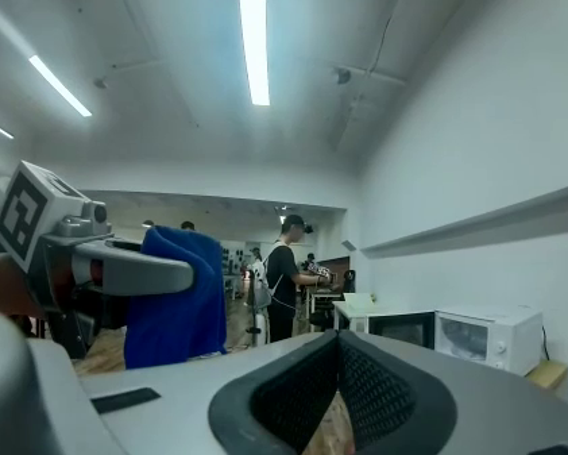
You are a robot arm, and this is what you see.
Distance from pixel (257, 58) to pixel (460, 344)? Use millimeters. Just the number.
2540
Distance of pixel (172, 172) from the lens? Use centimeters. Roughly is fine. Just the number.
317
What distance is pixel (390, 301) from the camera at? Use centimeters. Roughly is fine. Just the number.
202
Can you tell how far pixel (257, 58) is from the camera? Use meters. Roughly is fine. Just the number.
1.55
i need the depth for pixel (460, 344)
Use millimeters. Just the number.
681
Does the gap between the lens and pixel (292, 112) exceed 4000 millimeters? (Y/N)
N
